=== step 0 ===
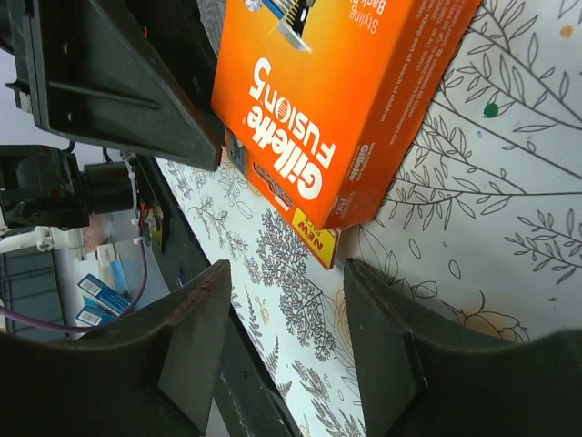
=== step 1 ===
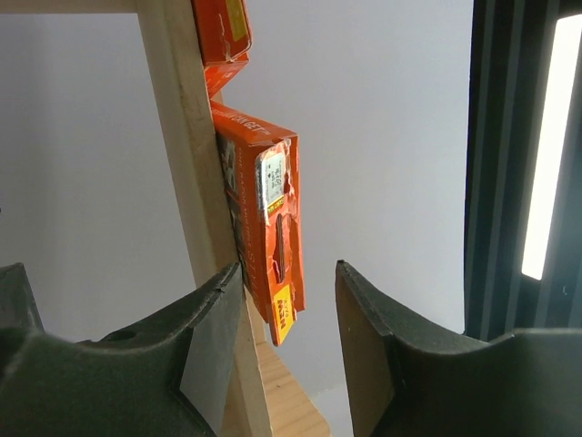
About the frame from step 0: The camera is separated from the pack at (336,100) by 11 centimeters.
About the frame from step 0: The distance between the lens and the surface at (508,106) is 9 centimeters.
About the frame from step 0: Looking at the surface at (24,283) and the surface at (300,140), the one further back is the surface at (24,283).
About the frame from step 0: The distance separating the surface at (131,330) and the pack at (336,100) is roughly 9 centimeters.
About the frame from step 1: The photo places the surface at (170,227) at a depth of 51 centimeters.
